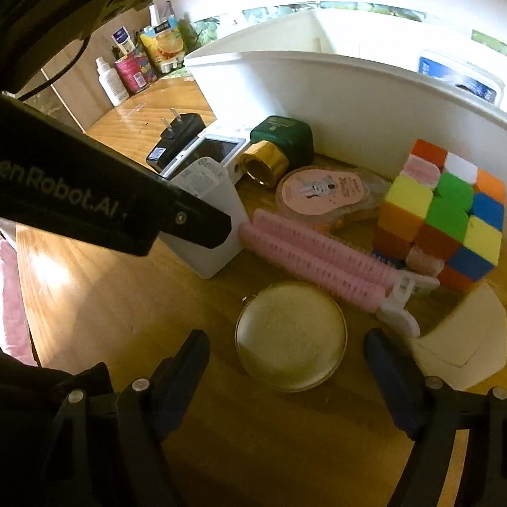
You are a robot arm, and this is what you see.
(1) Numbering them 1 and 2 from the right in this photo, which gets number 1, the coloured puzzle cube at (442, 211) or the round gold compact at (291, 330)?
Solution: the coloured puzzle cube
(2) Suppose the image is mirrored top-to-bottom; is the coloured puzzle cube at (442, 211) then positioned higher in it than the round gold compact?
Solution: no
(3) Which one, the round gold compact or the coloured puzzle cube at (442, 211), is not the rightmost of the two?
Solution: the round gold compact
